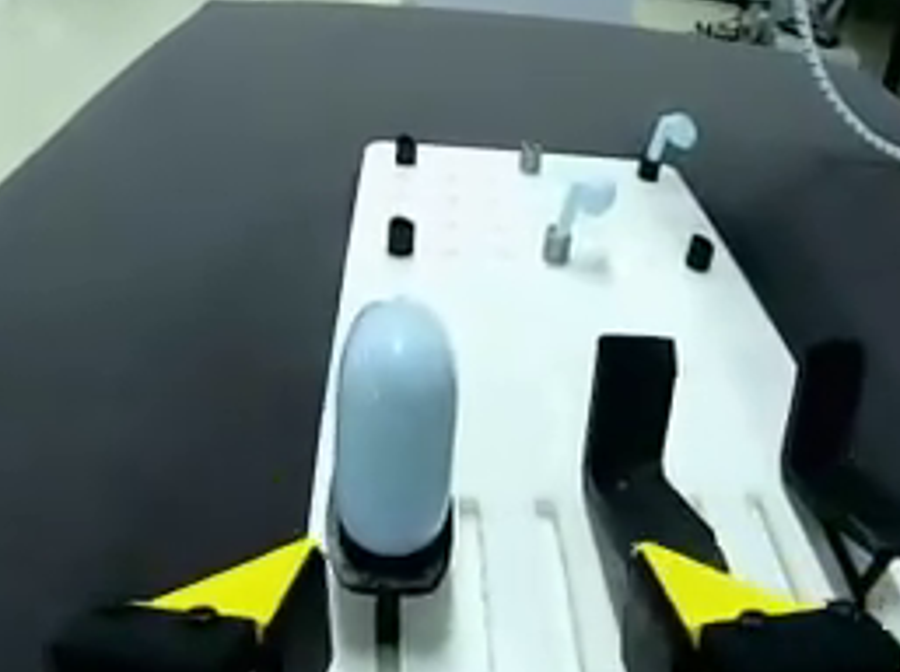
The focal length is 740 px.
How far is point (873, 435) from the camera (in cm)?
22.2
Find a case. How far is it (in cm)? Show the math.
Location: (393, 442)
Edge pixels: (334, 440), (453, 448)
Span in the image = √((453 − 334)² + (448 − 440)²) = 119 px
Actual span ≈ 2.3 cm
Distance from the camera = focal length × actual span / span in the image = 740 × 2.3 / 119 = 14.3 cm
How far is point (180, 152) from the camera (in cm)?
36.7
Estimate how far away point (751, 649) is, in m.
0.075
